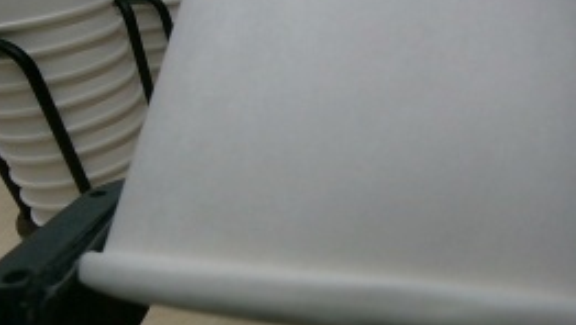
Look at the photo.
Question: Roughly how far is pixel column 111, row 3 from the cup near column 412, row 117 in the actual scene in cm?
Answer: 25.4 cm

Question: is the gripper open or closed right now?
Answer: Can't tell from this view, since the jaws aren't clearly visible.

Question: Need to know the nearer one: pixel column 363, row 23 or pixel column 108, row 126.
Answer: pixel column 363, row 23

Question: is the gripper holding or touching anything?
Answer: Not clear, maybe the big white rimmed object

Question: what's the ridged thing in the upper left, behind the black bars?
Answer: It looks like a stack of white cups or bowls nested together.

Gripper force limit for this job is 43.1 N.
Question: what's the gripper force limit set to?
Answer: The gripper force limit is 43.1 N.

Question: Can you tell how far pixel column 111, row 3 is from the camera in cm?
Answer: 26.9 cm

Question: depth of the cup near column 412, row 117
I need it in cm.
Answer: 5.6 cm

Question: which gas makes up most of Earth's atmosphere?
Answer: Nitrogen

